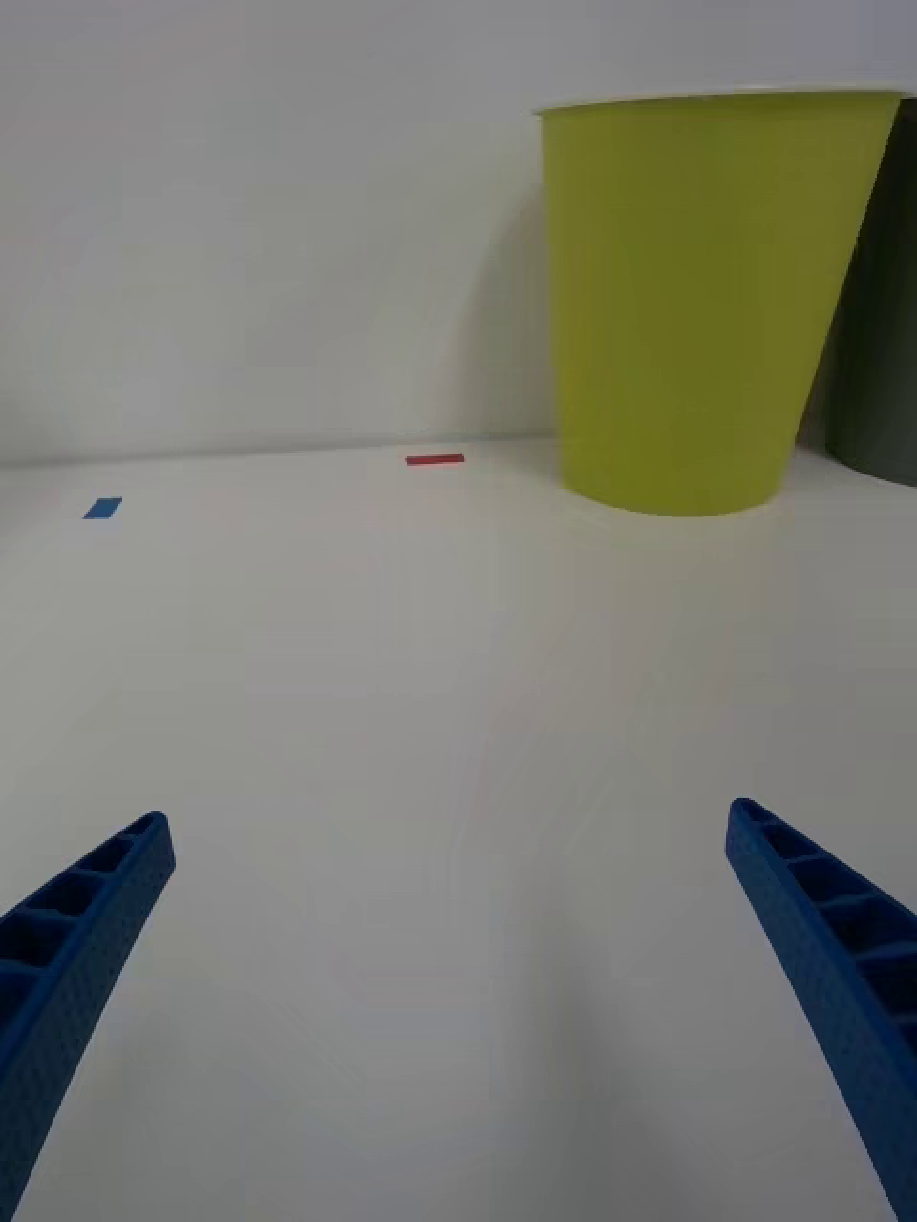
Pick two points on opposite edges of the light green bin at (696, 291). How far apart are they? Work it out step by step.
Actual size ≈ 22.9 cm
Opposite edges: (719, 96), (739, 508)
Size in the image = sqrt((739 - 719)^2 + (508 - 96)^2) = 412 px
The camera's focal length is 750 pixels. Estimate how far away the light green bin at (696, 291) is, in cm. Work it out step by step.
Depth = focal length * actual size / size in the image = 750 * 22.9 / 412 = 41.7 cm
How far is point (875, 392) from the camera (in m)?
0.52
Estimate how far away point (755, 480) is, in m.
0.48
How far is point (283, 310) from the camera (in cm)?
56.4
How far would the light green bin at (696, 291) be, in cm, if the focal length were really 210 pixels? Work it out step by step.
Depth = focal length * actual size / size in the image = 210 * 22.9 / 412 = 11.7 cm
